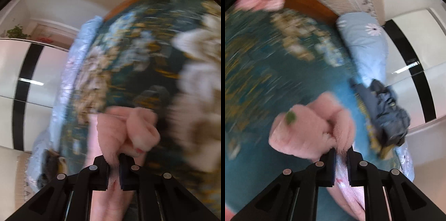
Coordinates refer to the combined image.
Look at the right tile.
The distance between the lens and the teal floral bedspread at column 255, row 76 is 14.3 centimeters.
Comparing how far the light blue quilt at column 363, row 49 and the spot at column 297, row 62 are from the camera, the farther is the light blue quilt at column 363, row 49.
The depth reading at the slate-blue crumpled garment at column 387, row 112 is 37.1 centimeters.
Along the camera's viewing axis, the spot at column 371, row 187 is 4.9 centimeters out.
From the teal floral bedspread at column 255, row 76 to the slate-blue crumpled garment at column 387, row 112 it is 42.3 centimeters.
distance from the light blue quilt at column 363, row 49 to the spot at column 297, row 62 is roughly 55.9 centimeters
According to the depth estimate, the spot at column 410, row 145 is 265.1 centimeters from the camera.
